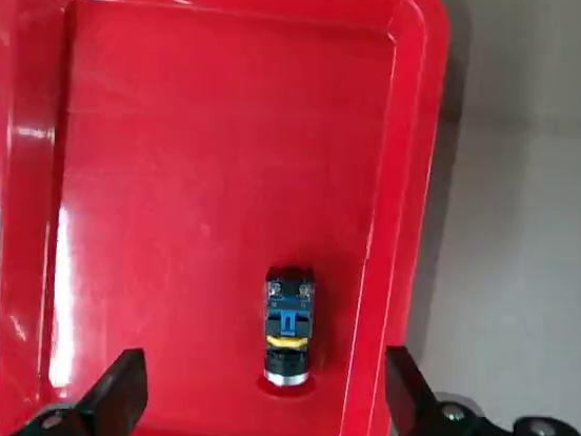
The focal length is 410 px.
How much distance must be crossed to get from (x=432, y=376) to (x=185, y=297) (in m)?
0.175

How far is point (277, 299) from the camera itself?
23.9cm

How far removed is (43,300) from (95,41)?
17.7cm

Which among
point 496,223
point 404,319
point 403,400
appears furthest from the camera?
point 496,223

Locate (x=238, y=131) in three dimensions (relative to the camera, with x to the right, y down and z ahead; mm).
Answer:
(-34, -56, 263)

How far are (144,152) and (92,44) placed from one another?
0.253 ft

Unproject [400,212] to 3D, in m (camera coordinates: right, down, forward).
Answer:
(0.064, -0.003, 0.236)

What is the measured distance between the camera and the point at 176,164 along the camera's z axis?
0.267 m

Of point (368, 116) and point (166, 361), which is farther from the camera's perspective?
point (166, 361)

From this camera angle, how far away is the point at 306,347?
240mm

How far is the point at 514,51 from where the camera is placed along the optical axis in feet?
0.838

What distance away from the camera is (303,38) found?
25.6 cm

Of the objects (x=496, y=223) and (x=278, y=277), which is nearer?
(x=278, y=277)

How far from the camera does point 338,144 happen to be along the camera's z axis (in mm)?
261

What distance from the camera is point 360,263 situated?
0.268 meters

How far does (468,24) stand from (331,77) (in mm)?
94

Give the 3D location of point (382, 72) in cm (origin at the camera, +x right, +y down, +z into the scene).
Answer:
(5.8, -9.3, 25.6)

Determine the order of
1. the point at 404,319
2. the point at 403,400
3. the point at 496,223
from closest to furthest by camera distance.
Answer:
the point at 403,400 → the point at 404,319 → the point at 496,223

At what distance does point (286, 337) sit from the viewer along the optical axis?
0.240m

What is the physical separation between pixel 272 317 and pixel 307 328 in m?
0.022

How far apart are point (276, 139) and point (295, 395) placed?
165mm

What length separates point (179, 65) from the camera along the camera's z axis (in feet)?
0.854

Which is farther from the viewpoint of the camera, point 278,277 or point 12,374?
point 12,374
